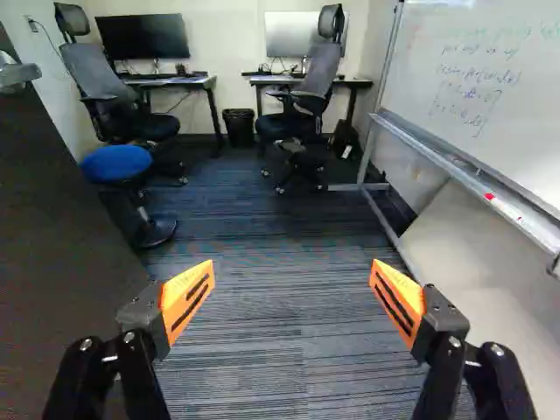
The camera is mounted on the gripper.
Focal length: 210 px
the open door seen at (52,262) observed depth (m) = 0.49
distance camera to the surface at (155,353) (m) = 0.11
depth offset the surface at (353,228) relative to the surface at (493,252) (m) = 0.72
lens-to-surface at (191,114) distance (m) = 2.64
